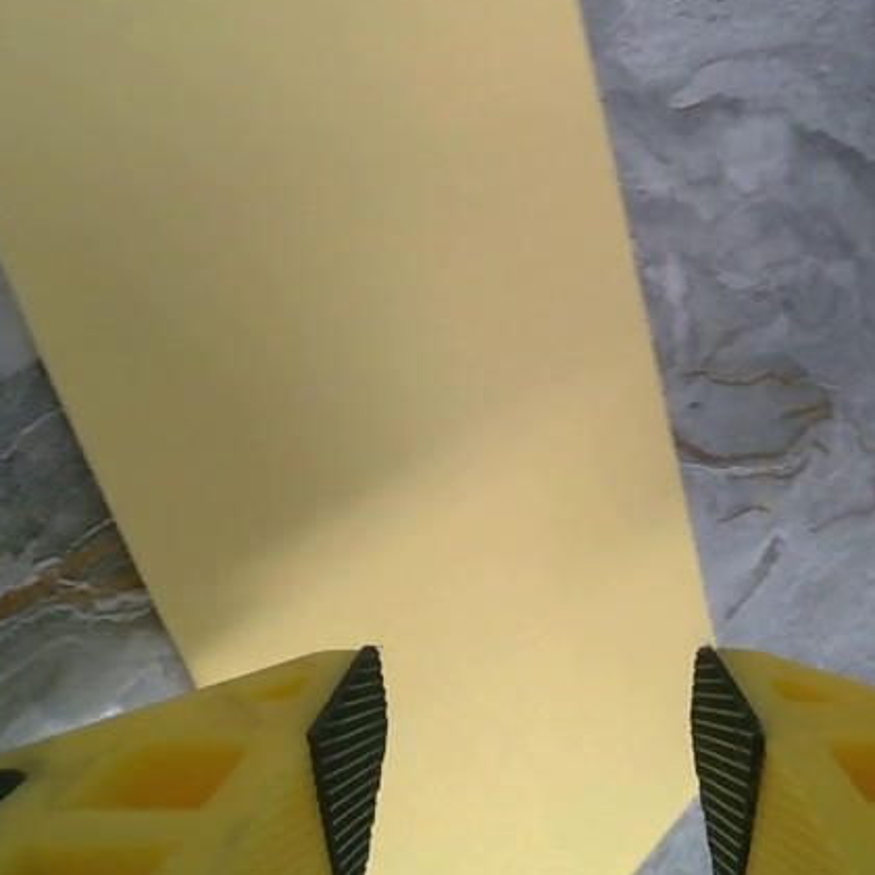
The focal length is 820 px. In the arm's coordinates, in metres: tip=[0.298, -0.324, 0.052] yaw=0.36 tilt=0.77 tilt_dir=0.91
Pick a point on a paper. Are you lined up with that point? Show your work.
Paper: pixel (311, 303)
Going straight down, the gripper lands at: (376, 605)
Error right in the picture ≈ -0.010 m
Error up in the picture ≈ 0.045 m
Picture right, in the arm's axes = (cos(yaw), sin(yaw)) = (cos(0.36), sin(0.36)) = (0.936, 0.352)
Picture up, in the arm's axes = (-sin(yaw), cos(yaw)) = (-0.352, 0.936)
Move = error right × picture right + error up × picture up = -0.010 × (0.936, 0.352) + 0.045 × (-0.352, 0.936) = (-0.025, 0.039) m
Goal = tip + move = (0.298, -0.324) + (-0.025, 0.039) = (0.273, -0.285) m
Length of the move = √((-0.025)² + 0.039²) = 0.046 m
Lined up (within 0.02 m)? 0.046 ≥ 0.02, so no
